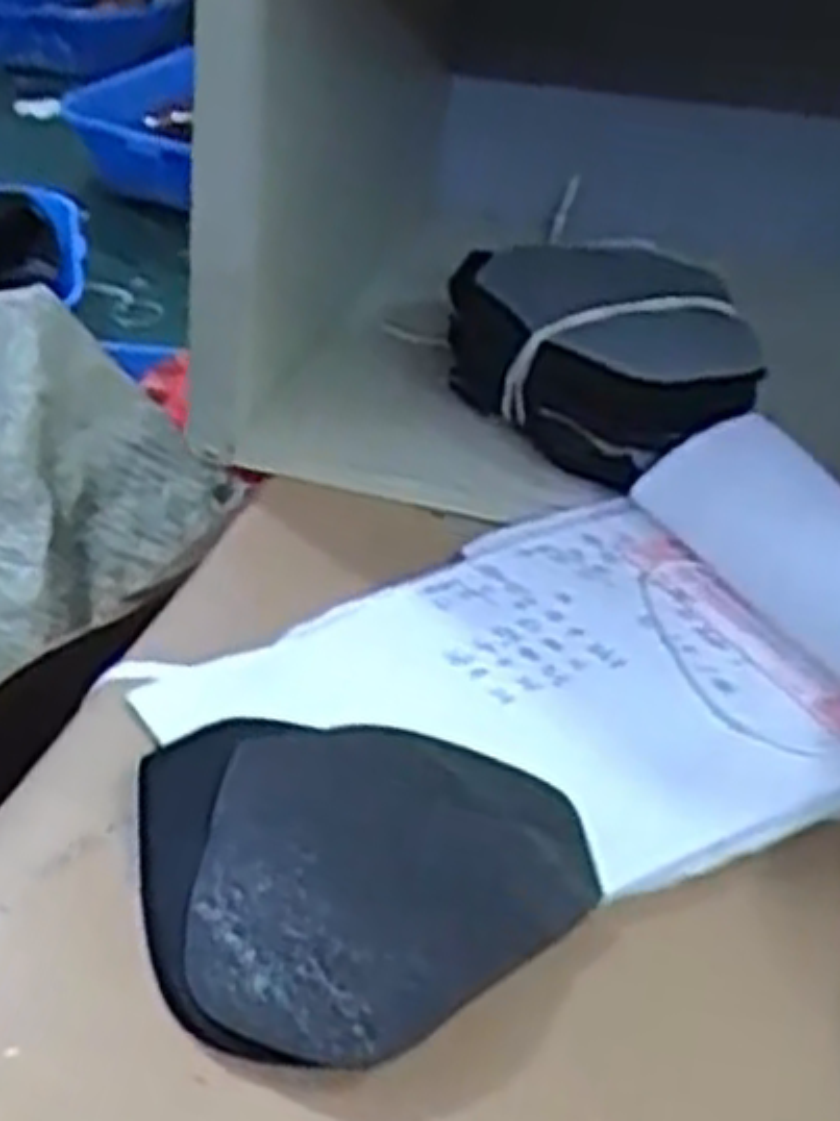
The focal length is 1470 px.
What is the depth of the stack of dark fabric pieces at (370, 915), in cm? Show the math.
Endpoints: (142, 891), (601, 891)
True span ≈ 11.9 cm
Apparent span = 601 − 142 = 459 px
Distance from the camera = focal length × true span / apparent span = 1470 × 11.9 / 459 = 38.1 cm
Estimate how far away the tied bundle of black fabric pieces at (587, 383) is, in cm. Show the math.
Endpoints: (449, 369), (766, 366)
True span ≈ 12.0 cm
Apparent span = √((766 − 449)² + (369 − 366)²) = 317 px
Distance from the camera = focal length × true span / apparent span = 1470 × 12.0 / 317 = 55.6 cm
